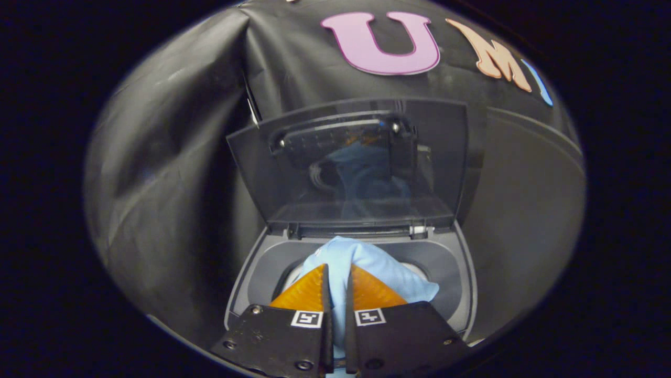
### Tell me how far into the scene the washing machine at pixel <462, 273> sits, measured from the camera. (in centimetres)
Looks like 16.8 cm.

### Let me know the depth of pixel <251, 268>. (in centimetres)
About 23.5 cm.

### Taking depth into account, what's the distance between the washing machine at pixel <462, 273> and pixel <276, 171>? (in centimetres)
32.5 cm

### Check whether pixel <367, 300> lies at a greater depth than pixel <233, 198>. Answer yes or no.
No.

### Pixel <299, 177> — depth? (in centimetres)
Somewhere near 25.1 cm.

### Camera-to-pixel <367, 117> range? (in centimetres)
Roughly 18.3 cm.

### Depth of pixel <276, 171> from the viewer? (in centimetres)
Depth: 25.0 cm.

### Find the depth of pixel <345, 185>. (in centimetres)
About 24.8 cm.

